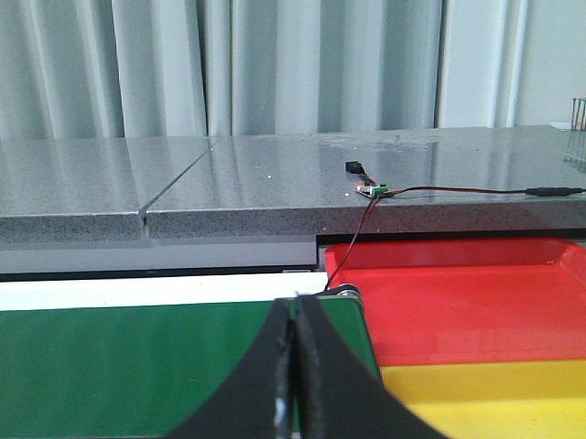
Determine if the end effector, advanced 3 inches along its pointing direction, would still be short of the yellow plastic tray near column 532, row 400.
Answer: yes
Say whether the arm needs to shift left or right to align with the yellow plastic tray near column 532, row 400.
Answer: Going by the photo, right.
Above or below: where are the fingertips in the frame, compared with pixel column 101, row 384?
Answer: The fingertips appear above pixel column 101, row 384 in the frame.
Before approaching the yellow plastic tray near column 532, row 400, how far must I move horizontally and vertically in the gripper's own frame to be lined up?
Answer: The gripper should go 7.5 inches right and 8.0 inches down.
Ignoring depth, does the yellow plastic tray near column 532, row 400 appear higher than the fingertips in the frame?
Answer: No.
